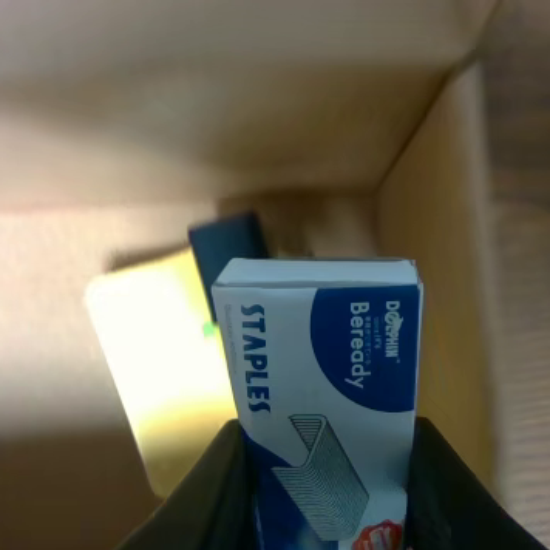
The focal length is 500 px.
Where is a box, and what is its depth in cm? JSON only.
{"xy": [319, 317], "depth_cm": 7.5}
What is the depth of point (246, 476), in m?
0.08
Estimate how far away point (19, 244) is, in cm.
19.1
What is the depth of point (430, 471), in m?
0.08
